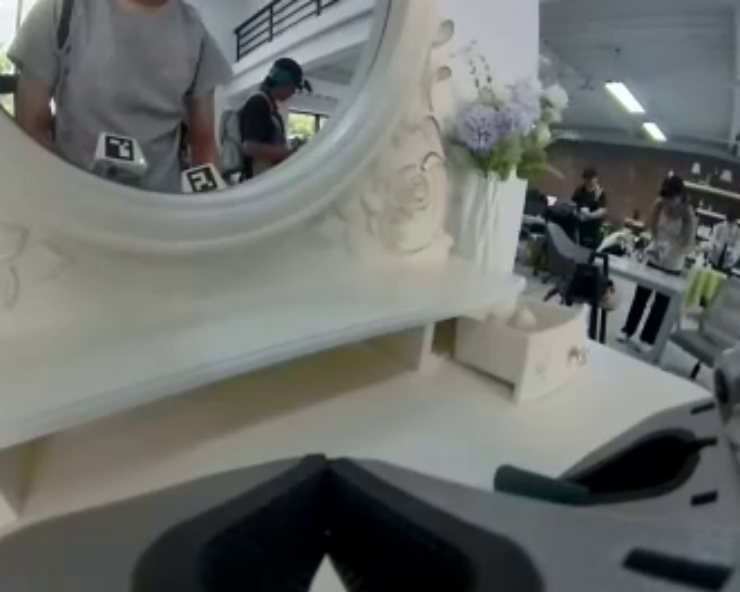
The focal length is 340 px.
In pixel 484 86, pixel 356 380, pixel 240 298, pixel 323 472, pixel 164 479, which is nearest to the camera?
pixel 323 472

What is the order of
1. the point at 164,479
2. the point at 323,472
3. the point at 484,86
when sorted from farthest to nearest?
the point at 484,86, the point at 164,479, the point at 323,472

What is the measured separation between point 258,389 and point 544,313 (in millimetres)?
365

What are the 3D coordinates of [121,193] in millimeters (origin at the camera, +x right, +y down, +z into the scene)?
(-192, -81, 216)

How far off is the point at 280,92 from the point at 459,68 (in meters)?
1.88

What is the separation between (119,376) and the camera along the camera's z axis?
171mm

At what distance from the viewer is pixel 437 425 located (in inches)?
11.80

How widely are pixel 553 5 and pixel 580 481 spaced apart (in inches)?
134.49

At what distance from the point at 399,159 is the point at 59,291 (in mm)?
377

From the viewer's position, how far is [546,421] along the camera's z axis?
0.31 m

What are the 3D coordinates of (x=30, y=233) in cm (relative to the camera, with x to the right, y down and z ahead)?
(-25.2, -4.7, 17.7)

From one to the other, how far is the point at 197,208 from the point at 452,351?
1.087ft

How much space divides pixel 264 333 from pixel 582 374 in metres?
0.38

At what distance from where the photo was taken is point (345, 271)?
0.40 m

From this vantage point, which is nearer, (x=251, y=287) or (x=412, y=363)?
(x=251, y=287)

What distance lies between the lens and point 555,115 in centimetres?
45.4

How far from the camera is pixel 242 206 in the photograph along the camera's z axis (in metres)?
0.28

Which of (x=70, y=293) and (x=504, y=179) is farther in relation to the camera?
(x=504, y=179)

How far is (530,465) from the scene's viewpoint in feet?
0.84

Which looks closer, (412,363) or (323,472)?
(323,472)

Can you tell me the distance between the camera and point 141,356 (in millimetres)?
195

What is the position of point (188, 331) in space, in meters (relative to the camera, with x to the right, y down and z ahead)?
(-0.138, 0.028, 0.235)

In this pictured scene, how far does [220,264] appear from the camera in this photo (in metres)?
0.29
